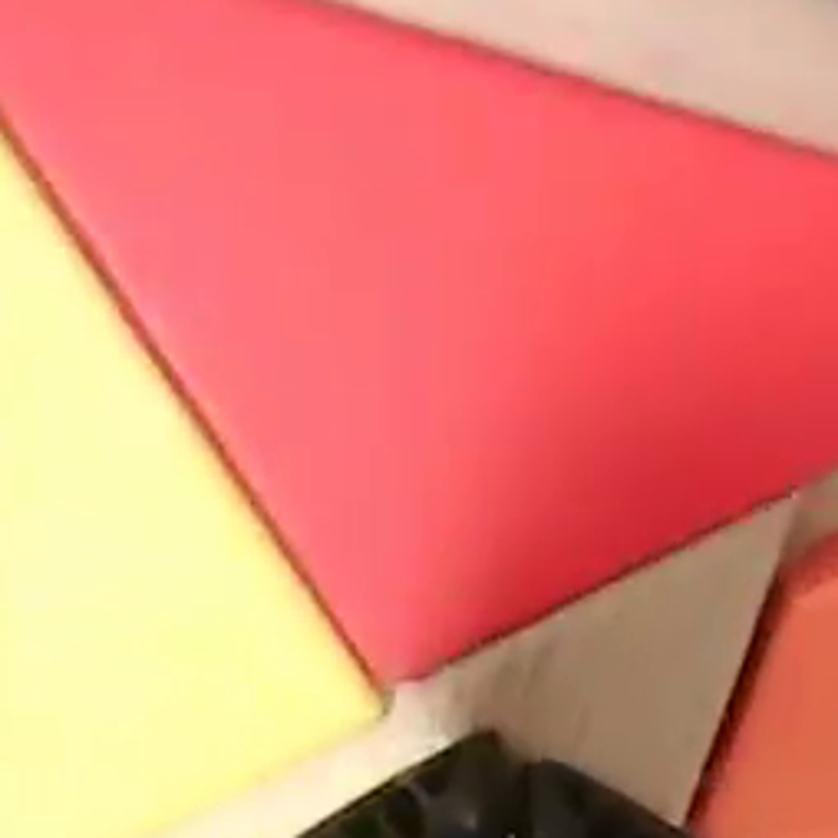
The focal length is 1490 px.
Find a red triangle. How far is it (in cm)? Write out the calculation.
Location: (509, 321)
Edge pixels: (347, 627), (520, 62)
Size in the image = sqrt((520 - 347)^2 + (627 - 62)^2) = 591 px
Actual size ≈ 4.5 cm
Distance from the camera = focal length * actual size / size in the image = 1490 * 4.5 / 591 = 11.3 cm
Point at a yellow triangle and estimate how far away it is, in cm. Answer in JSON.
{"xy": [47, 641], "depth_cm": 12.1}
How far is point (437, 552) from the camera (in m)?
0.12
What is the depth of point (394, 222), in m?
0.11
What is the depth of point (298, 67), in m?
0.10
